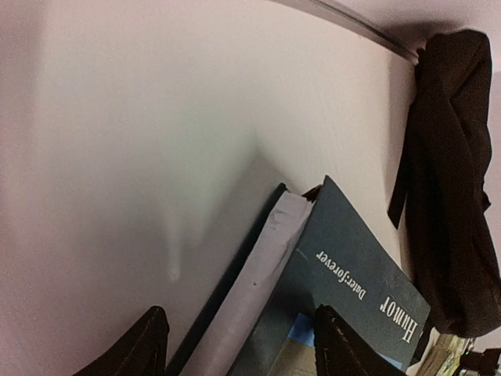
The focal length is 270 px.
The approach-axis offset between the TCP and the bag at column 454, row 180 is 0.103 meters.
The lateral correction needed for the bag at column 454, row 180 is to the right.
